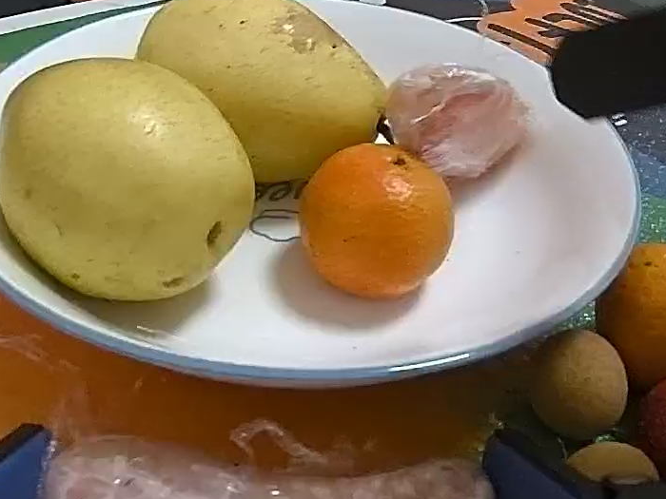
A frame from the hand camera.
Going by the photo, to move the white plate @ (546,225) to where the orange @ (377,213) is, would you go right or left?
(A) left
(B) right
Answer: A
Is the orange @ (377,213) narrower than a width of 9 cm?
(A) No
(B) Yes
Answer: B
